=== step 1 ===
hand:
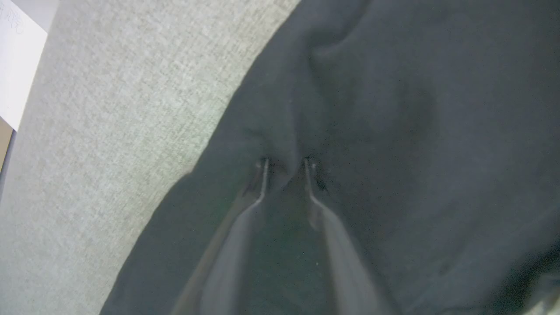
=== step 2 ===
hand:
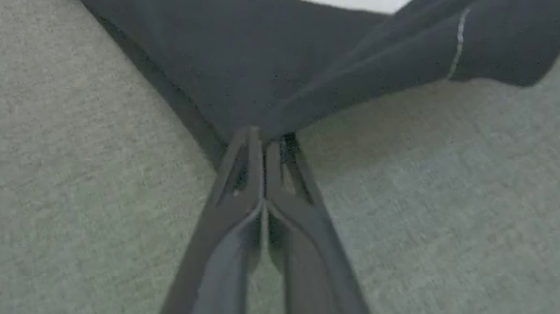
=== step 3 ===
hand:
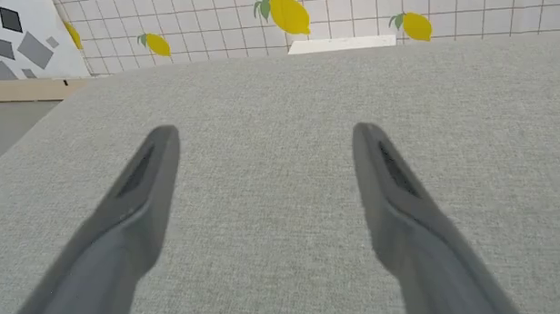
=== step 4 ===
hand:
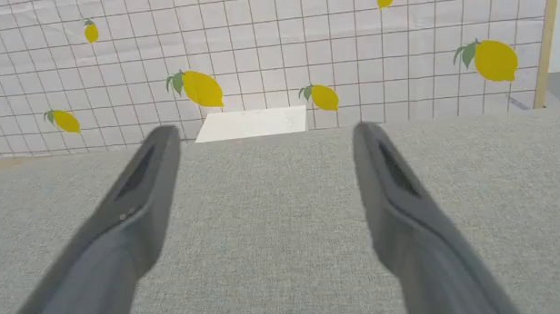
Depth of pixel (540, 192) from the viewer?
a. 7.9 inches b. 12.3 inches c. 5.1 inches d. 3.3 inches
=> b
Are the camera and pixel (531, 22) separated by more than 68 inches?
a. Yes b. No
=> b
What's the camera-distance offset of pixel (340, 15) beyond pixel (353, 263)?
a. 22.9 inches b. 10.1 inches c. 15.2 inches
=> a
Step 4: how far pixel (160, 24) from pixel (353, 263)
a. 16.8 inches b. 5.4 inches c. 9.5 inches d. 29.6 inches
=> d
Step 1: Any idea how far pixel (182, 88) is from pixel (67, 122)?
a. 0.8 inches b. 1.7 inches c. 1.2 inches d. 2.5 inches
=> d
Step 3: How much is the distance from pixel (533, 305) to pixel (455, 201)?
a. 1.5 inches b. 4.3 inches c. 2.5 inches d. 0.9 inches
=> c
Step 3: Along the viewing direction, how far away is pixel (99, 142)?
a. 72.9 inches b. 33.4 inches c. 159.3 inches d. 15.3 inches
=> d
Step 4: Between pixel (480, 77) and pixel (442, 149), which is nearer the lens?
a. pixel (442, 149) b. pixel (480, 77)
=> a
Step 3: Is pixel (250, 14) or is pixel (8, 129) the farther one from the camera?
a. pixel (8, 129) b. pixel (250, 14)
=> a
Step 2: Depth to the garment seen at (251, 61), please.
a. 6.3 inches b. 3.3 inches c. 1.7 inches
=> a
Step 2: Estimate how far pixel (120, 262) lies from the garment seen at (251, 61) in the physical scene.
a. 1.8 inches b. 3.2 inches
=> b
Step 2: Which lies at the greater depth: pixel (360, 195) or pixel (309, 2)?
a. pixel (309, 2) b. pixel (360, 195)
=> a
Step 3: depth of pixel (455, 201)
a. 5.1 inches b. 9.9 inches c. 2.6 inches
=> b
